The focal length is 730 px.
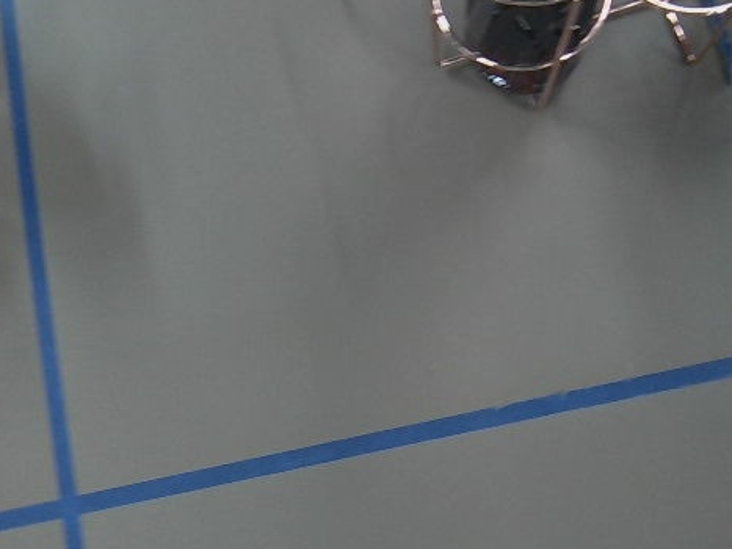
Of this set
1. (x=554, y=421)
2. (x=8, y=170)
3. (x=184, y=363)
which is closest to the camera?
(x=554, y=421)

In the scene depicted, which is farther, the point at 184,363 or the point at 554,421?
the point at 184,363

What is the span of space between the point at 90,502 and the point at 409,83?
0.288 m

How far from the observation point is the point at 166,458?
1.287 feet

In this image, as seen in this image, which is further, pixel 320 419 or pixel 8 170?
pixel 8 170

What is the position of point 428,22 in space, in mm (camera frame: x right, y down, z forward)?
(36, -145, 419)

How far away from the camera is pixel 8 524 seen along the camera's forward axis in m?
0.397

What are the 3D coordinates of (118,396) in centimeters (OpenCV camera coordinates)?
(-13.5, 6.7, 40.2)

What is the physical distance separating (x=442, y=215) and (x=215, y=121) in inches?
5.65

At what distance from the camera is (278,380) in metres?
0.392

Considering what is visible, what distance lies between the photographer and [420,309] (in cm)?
38.9

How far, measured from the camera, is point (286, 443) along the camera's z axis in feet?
1.265

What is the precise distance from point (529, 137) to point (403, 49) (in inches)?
3.49

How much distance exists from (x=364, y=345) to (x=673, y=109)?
0.691 feet

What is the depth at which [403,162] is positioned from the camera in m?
0.406

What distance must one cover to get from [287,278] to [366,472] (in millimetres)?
112

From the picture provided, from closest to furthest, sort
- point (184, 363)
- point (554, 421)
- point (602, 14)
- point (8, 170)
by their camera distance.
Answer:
point (602, 14) < point (554, 421) < point (184, 363) < point (8, 170)

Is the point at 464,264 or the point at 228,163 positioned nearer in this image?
the point at 464,264

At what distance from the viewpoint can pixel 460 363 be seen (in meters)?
0.382

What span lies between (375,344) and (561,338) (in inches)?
3.85

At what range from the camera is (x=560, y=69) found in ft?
1.229

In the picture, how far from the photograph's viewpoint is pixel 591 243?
1.260 feet

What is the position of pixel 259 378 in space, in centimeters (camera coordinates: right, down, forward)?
(-5.7, 5.6, 39.4)
